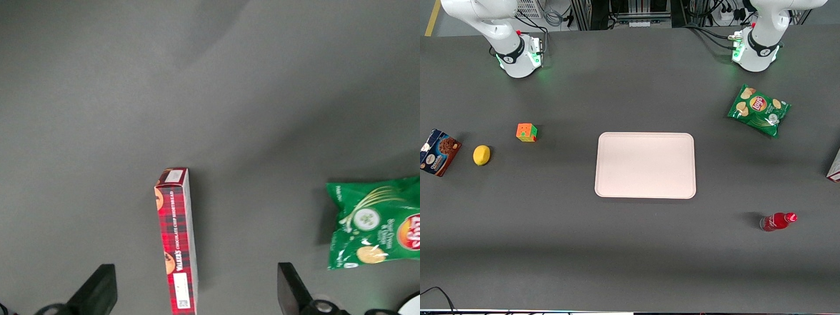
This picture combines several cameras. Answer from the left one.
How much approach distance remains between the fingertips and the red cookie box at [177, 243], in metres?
0.236

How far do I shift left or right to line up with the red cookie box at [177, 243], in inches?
left by 1.7

